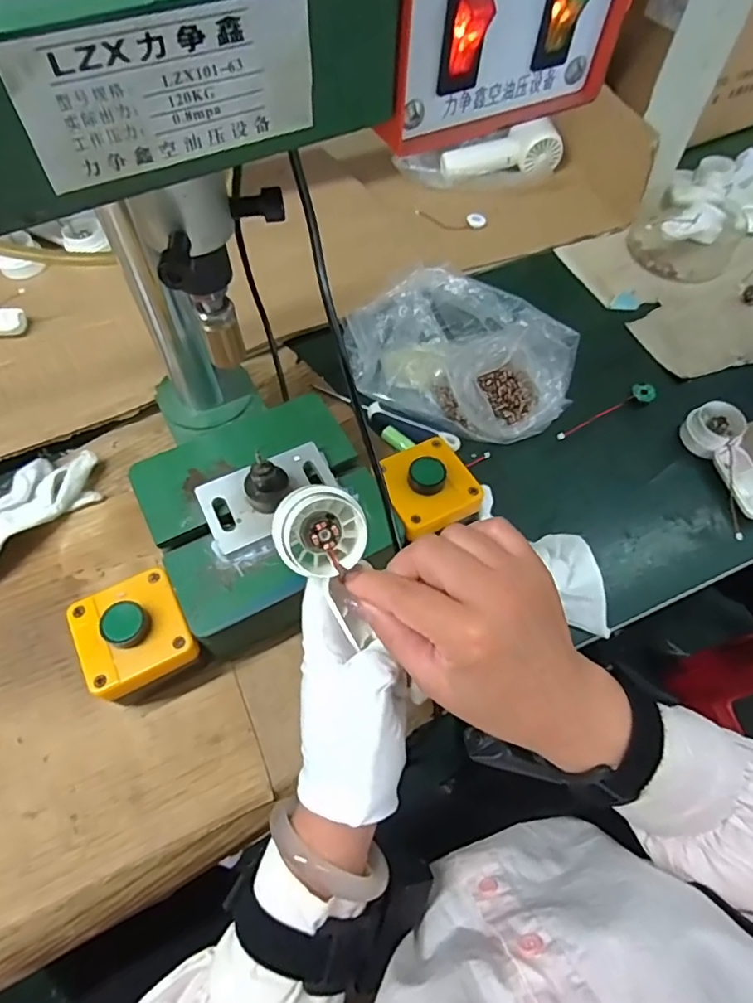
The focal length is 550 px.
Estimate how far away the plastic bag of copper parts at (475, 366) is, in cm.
51.8
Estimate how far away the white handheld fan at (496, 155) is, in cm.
70.1
